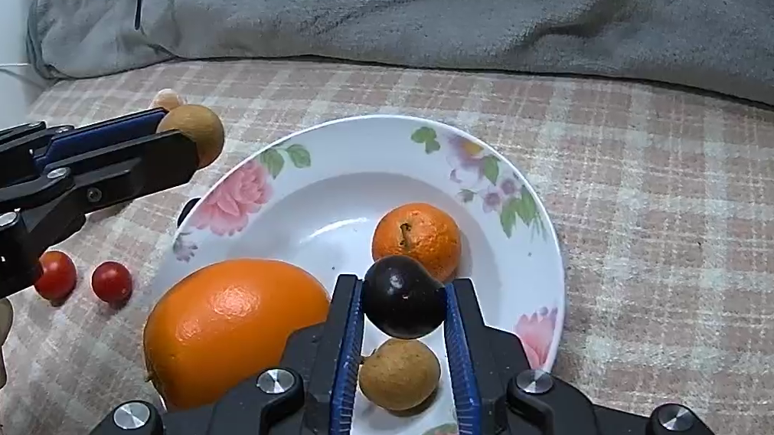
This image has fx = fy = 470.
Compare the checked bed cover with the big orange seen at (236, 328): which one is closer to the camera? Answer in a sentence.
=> From the camera's viewpoint, the closer of the checked bed cover and the big orange seen at (236, 328) is the big orange.
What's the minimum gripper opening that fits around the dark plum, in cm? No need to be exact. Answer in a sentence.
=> To fit around the dark plum, the fingers should spread 2 cm.
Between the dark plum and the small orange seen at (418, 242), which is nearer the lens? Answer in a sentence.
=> Between the small orange seen at (418, 242) and the dark plum, the one more in the foreground is the dark plum.
